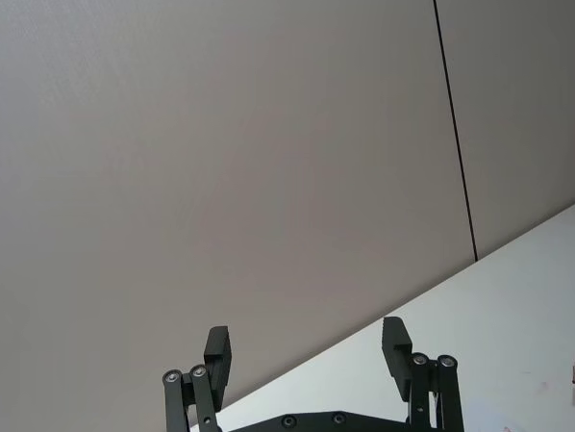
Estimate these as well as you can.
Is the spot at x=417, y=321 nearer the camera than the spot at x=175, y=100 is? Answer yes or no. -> No
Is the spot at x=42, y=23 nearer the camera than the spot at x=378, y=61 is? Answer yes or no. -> Yes
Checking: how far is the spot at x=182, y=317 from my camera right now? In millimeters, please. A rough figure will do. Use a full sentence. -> Seen from the camera, the spot at x=182, y=317 lies at a depth of 376 mm.
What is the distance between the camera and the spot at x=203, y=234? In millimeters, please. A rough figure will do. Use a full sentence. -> In camera coordinates, the spot at x=203, y=234 has a depth of 371 mm.
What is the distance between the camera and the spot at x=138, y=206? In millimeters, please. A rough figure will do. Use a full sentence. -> From the viewpoint of this photo, the spot at x=138, y=206 is 342 mm away.
